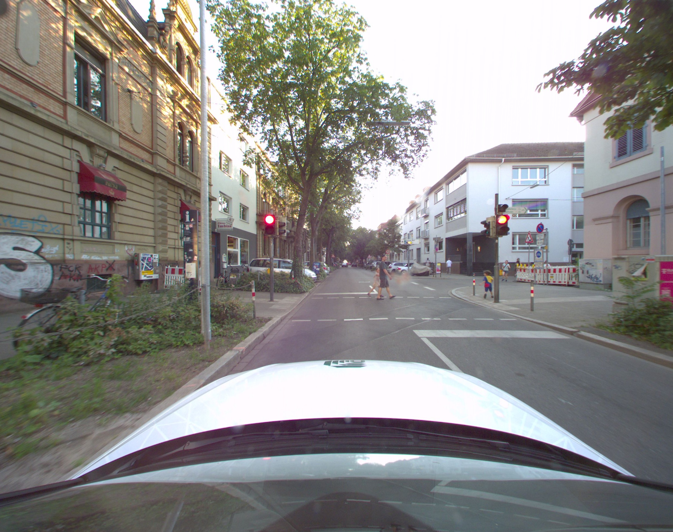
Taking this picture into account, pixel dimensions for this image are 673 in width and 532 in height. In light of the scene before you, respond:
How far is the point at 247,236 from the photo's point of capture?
2148 cm

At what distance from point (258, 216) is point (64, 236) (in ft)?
57.0

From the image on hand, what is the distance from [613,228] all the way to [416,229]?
2982cm

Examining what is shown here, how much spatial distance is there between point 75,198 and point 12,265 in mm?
2502

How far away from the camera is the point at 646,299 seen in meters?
4.74

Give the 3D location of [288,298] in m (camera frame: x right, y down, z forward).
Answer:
(-2.16, 1.37, 10.39)

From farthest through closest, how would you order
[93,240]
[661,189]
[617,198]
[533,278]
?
[533,278] → [617,198] → [661,189] → [93,240]

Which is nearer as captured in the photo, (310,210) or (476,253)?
(310,210)

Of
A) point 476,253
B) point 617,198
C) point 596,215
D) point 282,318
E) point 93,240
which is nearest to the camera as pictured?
point 282,318

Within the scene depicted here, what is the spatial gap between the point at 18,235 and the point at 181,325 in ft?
18.1

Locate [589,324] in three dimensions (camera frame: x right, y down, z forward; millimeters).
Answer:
(5495, 1309, 5575)

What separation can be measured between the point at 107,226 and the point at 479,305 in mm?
13305

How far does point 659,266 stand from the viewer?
523 cm

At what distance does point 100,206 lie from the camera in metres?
8.62

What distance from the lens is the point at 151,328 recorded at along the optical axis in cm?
417

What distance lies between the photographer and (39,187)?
6787 millimetres

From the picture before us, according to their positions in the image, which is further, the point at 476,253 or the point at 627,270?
the point at 476,253

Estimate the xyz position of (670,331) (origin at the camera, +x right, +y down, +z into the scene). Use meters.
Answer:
(5.50, 1.10, 4.21)

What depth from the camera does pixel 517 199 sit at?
23296mm

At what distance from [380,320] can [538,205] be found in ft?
82.4

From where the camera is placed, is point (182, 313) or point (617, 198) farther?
point (617, 198)

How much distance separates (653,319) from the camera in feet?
14.8

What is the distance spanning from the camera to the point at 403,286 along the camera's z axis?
14335 mm
